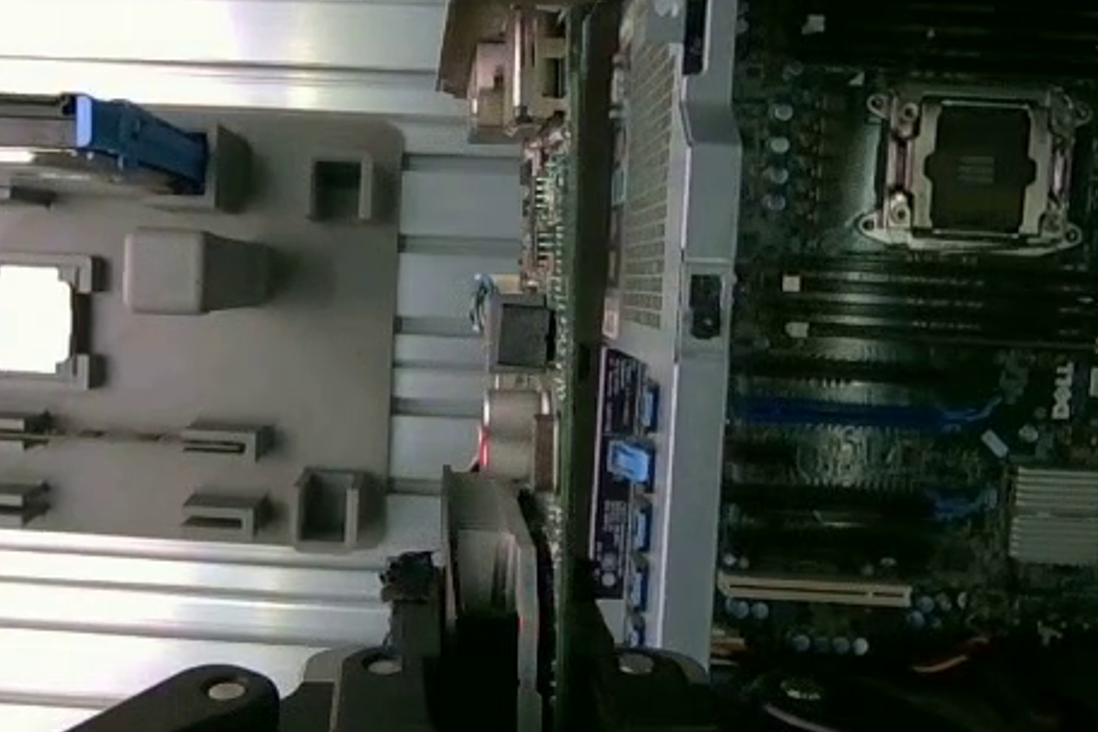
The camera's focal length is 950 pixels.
Going straight from the CPU socket seen at 973,160 to the motherboard seen at 966,449 covers 133 mm.
The CPU socket has a width of 86 mm.
From the viewpoint of this photo, the motherboard is 436 mm away.
